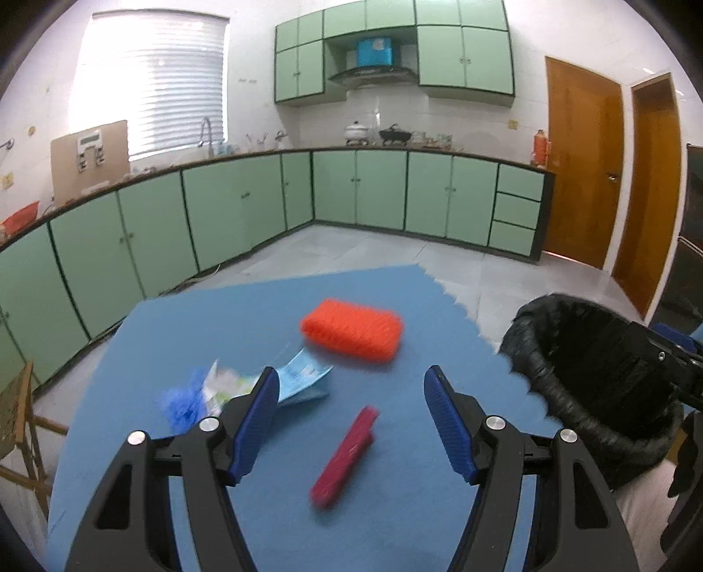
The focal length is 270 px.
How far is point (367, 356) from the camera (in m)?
0.284
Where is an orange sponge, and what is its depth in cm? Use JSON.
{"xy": [347, 328], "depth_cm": 28.7}
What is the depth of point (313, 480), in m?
0.176
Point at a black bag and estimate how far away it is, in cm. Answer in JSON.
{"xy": [572, 352], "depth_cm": 38.0}
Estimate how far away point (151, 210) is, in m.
1.123
